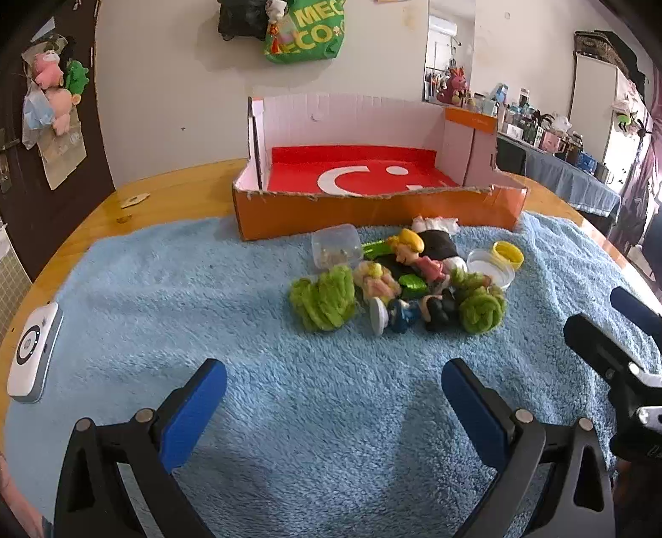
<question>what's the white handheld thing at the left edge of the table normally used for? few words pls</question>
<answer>looks like a remote, for controlling a device</answer>
<question>From where this photo was taken, how far away is the yellow cap at pixel (507, 254)? Use mm.</question>
<answer>188 mm</answer>
<question>Camera distance of the surface at (358, 462)? Use mm.</question>
<answer>85 mm</answer>
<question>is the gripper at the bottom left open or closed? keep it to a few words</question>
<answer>open, nothing gripped</answer>
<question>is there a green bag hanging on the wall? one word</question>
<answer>yes</answer>
